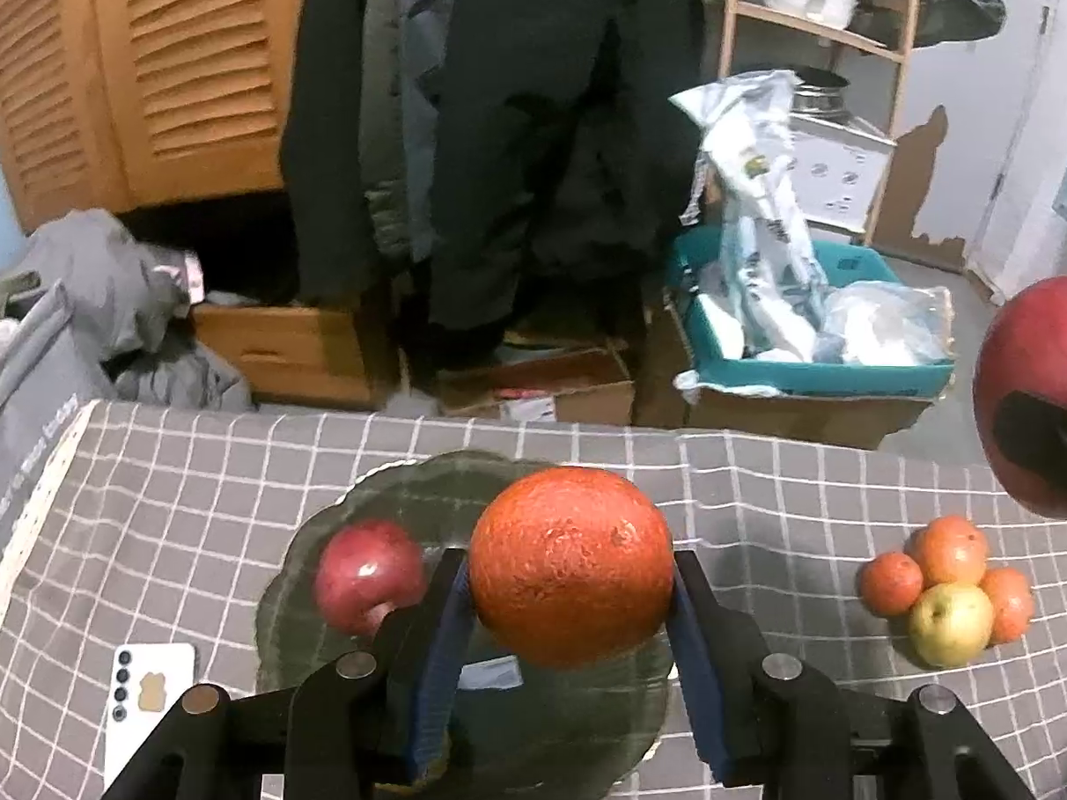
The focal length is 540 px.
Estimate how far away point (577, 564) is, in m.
0.095
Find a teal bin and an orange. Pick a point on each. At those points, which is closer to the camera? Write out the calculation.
Teal bin: pixel (844, 264), depth ≈ 72.9 cm
Orange: pixel (570, 561), depth ≈ 9.5 cm
Comparison: 9.5 < 72.9
Closer: orange
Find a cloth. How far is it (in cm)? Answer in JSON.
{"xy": [536, 109], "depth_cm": 44.8}
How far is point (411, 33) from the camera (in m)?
0.405
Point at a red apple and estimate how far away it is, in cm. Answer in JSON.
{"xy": [371, 574], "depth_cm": 27.8}
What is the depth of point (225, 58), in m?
0.460
